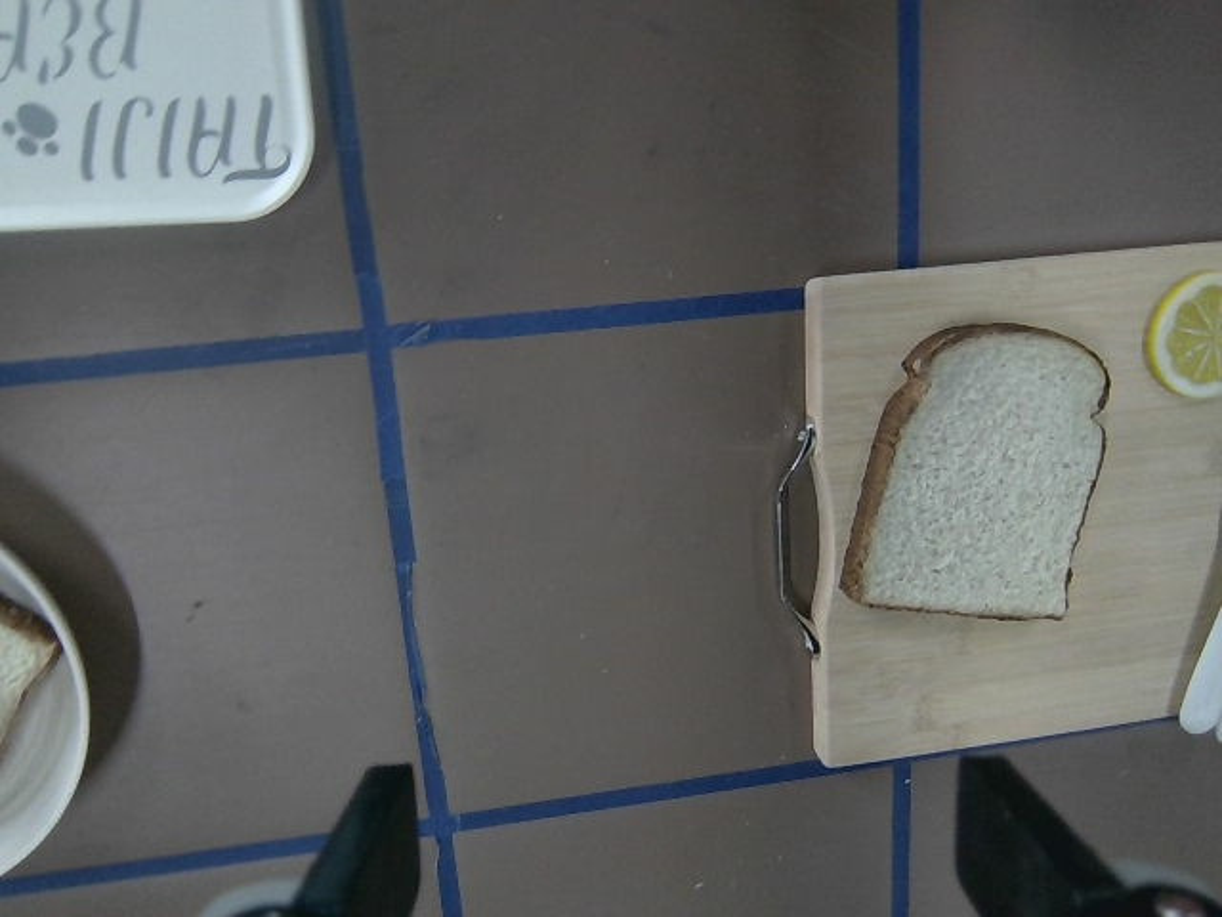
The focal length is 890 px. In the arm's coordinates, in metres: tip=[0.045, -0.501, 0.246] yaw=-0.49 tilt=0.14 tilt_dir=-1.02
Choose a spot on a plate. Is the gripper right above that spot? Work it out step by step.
Plate: at (44, 749)
Where the gripper would land: (573, 487)
Offset right in the picture ≈ -0.243 m
Offset up in the picture ≈ -0.108 m
Picture right, in the arm's axes = (cos(yaw), sin(yaw)) = (cos(-0.49), sin(-0.49)) = (0.882, -0.471)
Picture up, in the arm's axes = (-sin(yaw), cos(yaw)) = (0.471, 0.882)
Move = offset right × picture right + offset up × picture up = -0.243 × (0.882, -0.471) + (-0.108) × (0.471, 0.882) = (-0.265, 0.019) m
New position = tip + move = (0.045, -0.501) + (-0.265, 0.019) = (-0.220, -0.482) m
Length of the move = √((-0.265)² + 0.019²) = 0.266 m
Lined up (within 0.02 m)? 0.266 ≥ 0.02, so no
